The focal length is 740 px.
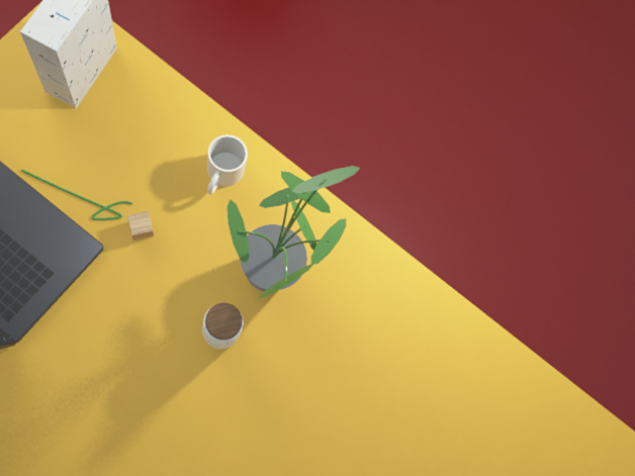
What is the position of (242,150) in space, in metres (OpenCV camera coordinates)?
(-0.137, -0.160, 1.344)

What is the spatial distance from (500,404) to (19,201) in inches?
36.99

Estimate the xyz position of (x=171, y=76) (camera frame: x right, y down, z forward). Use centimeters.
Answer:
(-28.2, -31.2, 142.1)

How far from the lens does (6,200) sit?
4.248 feet

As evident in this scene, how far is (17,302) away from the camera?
125.2 cm

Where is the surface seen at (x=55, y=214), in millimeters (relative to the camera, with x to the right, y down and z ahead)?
(-467, -41, 1303)

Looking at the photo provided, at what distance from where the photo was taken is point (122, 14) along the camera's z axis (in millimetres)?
2448

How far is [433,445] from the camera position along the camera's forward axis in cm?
132.1

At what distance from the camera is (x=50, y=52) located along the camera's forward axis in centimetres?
118.3

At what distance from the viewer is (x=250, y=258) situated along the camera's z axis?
1.247m

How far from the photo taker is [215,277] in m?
1.334

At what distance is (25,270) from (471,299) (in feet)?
4.956

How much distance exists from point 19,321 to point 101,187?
0.914 ft

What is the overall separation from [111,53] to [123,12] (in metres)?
1.149

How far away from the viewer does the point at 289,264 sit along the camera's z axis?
49.44 inches

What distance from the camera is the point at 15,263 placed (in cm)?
126.9
